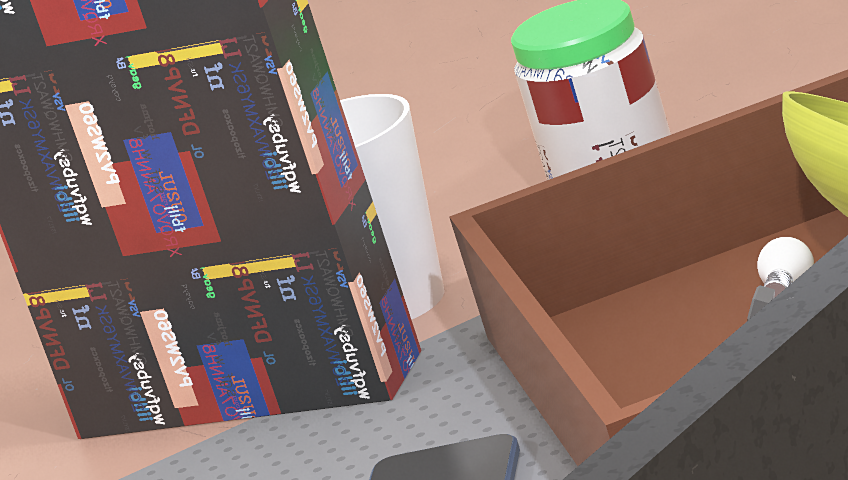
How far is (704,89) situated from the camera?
6.195 ft

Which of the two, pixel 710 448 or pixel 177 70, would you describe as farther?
pixel 177 70

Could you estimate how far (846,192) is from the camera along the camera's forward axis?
149.2 centimetres

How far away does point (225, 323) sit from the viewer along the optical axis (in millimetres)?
1614

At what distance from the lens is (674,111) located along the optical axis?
186.9 centimetres

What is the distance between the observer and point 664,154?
162.2 centimetres

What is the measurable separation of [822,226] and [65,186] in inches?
16.20

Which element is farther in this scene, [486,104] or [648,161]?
[486,104]

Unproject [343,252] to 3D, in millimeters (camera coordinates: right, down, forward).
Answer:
(-42, 7, 1572)

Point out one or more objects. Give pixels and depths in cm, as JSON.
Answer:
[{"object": "bulb", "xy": [783, 262], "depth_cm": 155.8}]

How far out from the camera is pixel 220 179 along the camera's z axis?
1574 millimetres

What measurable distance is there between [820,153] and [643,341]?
152mm

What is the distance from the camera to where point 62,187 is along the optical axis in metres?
1.604

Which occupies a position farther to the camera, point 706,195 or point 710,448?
point 706,195

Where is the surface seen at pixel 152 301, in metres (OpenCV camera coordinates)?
(-0.147, 0.033, 1.621)

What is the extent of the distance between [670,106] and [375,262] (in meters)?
0.338

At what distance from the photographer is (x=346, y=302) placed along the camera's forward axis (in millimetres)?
1586

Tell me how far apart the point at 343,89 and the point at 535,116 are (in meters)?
0.380
